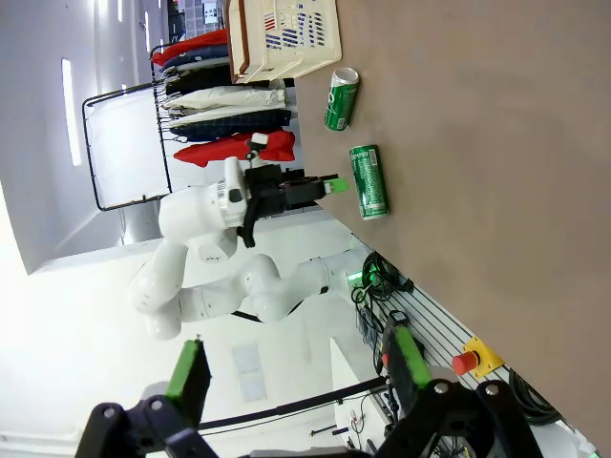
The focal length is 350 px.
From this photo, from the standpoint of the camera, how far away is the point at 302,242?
7.346 feet

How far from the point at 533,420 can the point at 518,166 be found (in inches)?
16.40

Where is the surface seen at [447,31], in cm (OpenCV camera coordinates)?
(17.6, -25.4, 34.9)

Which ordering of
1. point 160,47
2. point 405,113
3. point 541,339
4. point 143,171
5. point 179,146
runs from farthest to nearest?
point 143,171 → point 179,146 → point 160,47 → point 405,113 → point 541,339

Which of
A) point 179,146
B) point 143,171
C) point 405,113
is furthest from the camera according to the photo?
point 143,171

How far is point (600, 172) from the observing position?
209mm

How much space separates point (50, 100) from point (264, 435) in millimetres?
3424

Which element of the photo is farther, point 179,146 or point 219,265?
point 179,146

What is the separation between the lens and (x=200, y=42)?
1660 millimetres

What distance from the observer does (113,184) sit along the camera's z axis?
8.266 ft

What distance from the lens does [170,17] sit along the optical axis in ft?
22.988

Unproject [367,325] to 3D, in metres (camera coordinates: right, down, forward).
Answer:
(0.218, 0.319, 1.179)

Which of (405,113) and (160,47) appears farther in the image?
(160,47)

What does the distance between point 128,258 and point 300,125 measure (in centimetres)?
145.9

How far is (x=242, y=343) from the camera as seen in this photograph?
239.4cm

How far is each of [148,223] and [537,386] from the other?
17.448 ft

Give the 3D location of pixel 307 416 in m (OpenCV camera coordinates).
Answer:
(0.019, 1.474, 2.542)

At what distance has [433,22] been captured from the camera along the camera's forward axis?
36.5cm

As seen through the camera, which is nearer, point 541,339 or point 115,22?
point 541,339

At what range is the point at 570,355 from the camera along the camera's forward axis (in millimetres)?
261

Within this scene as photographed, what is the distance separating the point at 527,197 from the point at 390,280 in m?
0.655

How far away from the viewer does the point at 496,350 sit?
1.244 feet

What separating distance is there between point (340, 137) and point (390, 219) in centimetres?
26.5
